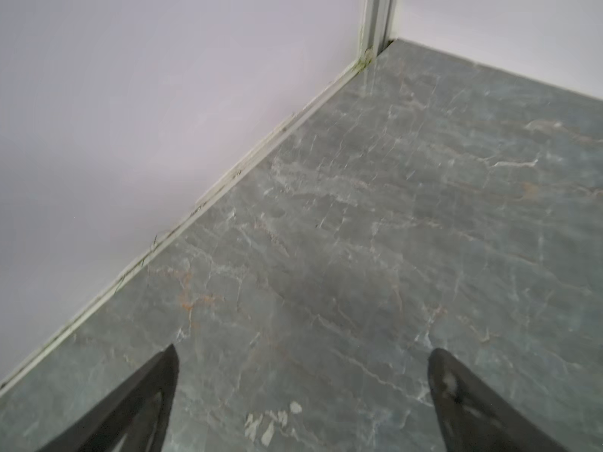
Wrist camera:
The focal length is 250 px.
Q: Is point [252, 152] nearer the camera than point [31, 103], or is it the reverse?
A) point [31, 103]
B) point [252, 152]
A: A)
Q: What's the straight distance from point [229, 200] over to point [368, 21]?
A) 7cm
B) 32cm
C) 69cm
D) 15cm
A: B)
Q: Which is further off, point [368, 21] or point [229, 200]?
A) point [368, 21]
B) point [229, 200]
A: A)
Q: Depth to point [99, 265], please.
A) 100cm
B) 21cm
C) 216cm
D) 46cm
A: B)
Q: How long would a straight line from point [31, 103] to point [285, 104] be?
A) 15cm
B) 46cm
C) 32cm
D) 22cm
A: D)
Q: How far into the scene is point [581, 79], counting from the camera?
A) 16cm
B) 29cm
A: B)
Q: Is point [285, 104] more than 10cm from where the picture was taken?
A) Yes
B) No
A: A)
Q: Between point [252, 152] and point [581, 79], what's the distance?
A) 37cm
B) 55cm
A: A)
